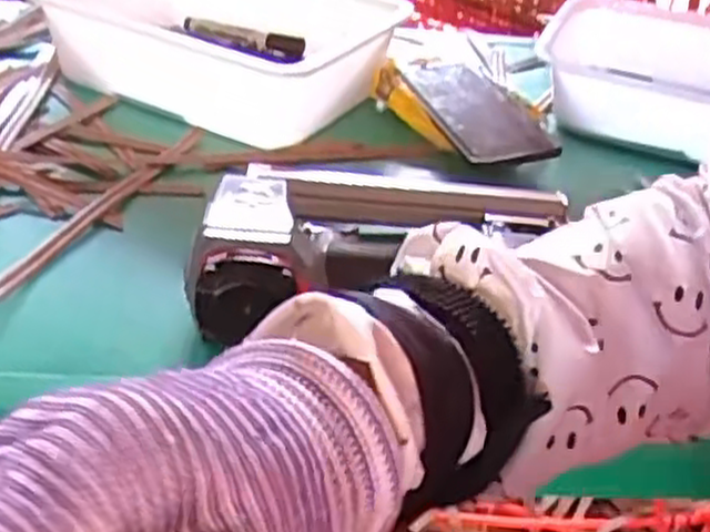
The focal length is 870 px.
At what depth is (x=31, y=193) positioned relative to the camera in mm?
579

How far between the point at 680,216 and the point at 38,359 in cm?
32.8

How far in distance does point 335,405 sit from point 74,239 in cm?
38.8

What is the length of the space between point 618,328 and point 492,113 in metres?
0.45

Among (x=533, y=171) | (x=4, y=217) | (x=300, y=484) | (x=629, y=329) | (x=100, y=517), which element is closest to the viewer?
(x=100, y=517)

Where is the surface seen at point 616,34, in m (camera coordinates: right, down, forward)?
(0.242, -0.214, 0.793)

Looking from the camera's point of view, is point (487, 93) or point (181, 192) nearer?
point (181, 192)

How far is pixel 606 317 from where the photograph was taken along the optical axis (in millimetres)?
259

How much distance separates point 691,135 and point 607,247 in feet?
1.82

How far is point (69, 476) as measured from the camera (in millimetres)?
141

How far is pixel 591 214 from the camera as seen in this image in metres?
0.30

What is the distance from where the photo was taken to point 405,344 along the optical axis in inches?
8.41

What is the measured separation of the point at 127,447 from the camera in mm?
146

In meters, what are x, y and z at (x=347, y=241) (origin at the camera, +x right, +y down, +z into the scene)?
(-0.004, -0.014, 0.497)

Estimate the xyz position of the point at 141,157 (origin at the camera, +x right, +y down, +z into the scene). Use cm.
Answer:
(-15.6, -7.9, 63.5)

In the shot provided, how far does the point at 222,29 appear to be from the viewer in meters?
0.82

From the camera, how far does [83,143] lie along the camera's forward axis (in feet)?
2.15

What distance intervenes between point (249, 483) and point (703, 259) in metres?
0.18

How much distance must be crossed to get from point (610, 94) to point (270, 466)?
0.61 m

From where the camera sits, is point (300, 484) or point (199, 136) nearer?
point (300, 484)

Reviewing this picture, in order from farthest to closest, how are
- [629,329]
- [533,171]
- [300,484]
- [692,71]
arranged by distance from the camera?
[692,71]
[533,171]
[629,329]
[300,484]

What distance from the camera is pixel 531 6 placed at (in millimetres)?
2264
